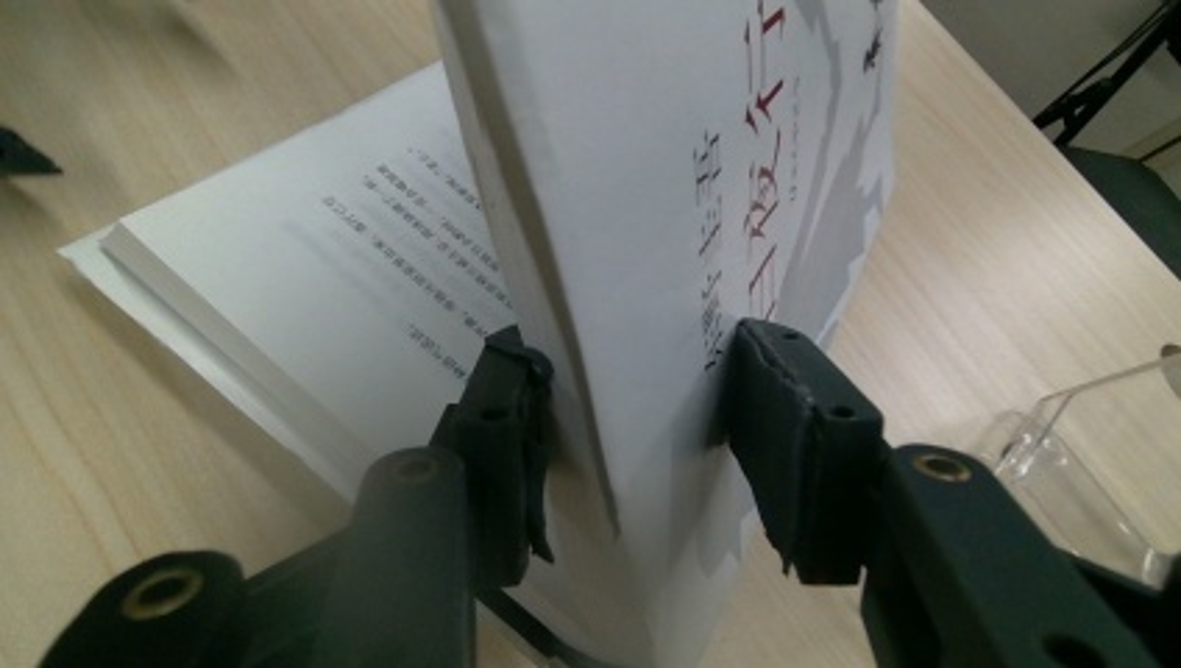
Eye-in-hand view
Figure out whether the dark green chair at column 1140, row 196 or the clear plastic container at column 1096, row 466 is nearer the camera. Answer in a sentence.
Between the dark green chair at column 1140, row 196 and the clear plastic container at column 1096, row 466, the nearer to the camera turns out to be the clear plastic container.
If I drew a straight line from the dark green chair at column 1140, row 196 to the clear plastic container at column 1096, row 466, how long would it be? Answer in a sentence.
The distance of the dark green chair at column 1140, row 196 from the clear plastic container at column 1096, row 466 is about 36.1 in.
